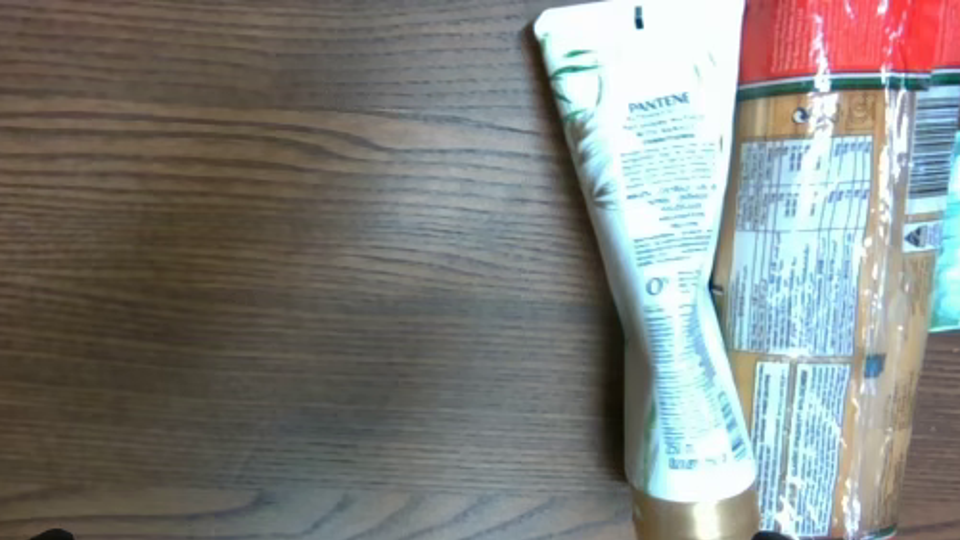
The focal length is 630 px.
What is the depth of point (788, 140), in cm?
22.3
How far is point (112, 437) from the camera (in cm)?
27.0
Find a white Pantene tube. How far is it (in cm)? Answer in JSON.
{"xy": [639, 56], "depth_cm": 22.1}
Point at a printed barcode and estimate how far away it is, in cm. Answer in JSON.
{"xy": [937, 117], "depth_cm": 22.1}
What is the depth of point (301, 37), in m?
0.236
